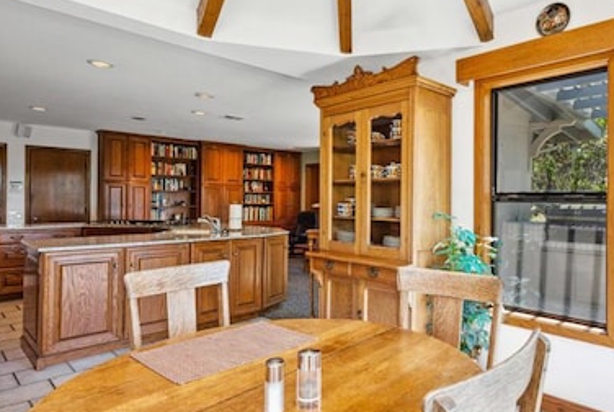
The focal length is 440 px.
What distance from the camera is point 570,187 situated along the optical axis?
2.51 meters

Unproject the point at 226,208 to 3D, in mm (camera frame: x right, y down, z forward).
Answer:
(-1441, 40, 8670)

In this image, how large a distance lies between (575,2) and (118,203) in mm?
7071

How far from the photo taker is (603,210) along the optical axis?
2.36 metres

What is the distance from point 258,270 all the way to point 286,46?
265 cm

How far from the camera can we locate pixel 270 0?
9.31ft

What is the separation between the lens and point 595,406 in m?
2.30

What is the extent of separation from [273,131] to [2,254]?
12.5 ft

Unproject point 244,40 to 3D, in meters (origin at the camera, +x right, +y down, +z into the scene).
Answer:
(-0.38, -1.08, 2.96)

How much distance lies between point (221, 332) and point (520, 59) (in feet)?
7.56

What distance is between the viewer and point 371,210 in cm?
314

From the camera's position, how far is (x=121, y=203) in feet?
25.2

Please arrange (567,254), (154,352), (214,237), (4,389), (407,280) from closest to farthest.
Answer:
(154,352) < (407,280) < (567,254) < (4,389) < (214,237)

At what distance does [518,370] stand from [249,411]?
69cm

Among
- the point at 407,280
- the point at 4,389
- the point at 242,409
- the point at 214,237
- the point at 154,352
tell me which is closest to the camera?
the point at 242,409

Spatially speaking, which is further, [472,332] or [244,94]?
[244,94]

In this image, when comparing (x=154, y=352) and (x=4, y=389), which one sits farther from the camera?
(x=4, y=389)

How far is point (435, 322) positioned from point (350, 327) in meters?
0.39

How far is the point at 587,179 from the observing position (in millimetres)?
2439

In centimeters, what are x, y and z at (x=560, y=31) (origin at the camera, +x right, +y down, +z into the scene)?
(150, -103, 240)

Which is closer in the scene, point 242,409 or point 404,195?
point 242,409

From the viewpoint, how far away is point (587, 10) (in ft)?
7.53

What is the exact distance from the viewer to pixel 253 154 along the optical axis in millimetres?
9276
